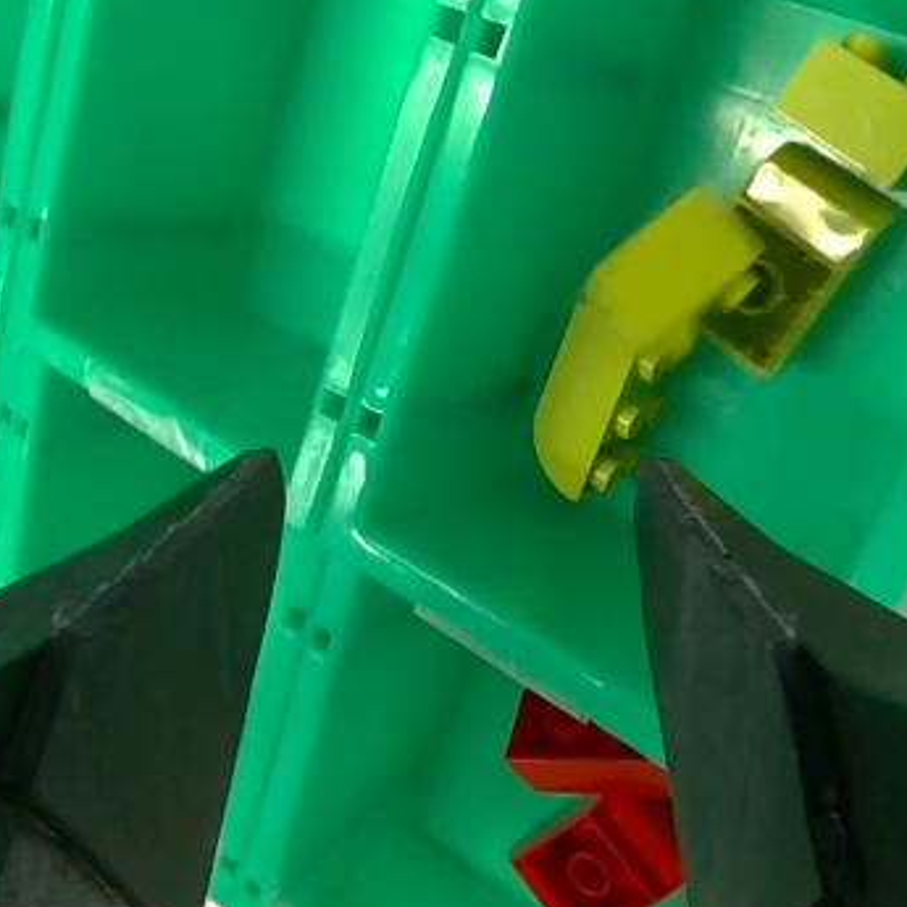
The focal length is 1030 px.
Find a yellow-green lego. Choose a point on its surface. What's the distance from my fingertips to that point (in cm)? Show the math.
Where the fingertips would meet: at (454, 477), depth ~ 14.9 cm
Yellow-green lego: at (676, 274), depth ~ 24.2 cm
Ahead = object depth - fingertip depth = 24.2 - 14.9 = 9.3 cm
Right of the fingertips ~ 4.9 cm
Down from the fingertips ~ -3.6 cm
Straight-line distance = sqrt(ahead**2 + right**2 + down**2) = sqrt(9.3**2 + 4.9**2 + (-3.6)**2) = 11.1 cm
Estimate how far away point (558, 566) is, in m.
0.25
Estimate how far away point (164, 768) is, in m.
0.10
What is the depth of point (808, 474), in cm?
26.4
